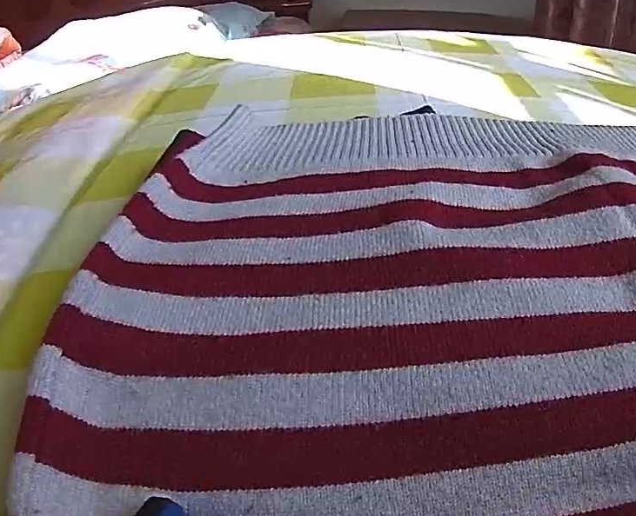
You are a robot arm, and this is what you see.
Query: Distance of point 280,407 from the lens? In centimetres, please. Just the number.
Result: 12.5
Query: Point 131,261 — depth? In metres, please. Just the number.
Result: 0.172
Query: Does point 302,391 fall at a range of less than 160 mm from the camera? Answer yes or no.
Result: Yes.
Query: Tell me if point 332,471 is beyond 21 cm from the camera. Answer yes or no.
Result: No.
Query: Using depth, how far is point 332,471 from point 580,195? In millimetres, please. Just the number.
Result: 139
